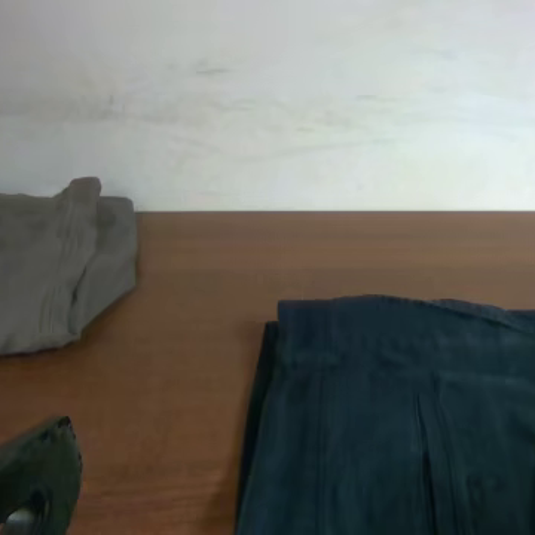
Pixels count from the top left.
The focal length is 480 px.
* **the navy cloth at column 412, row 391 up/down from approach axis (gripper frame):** 16.2 centimetres down
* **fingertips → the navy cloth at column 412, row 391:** 27.1 centimetres
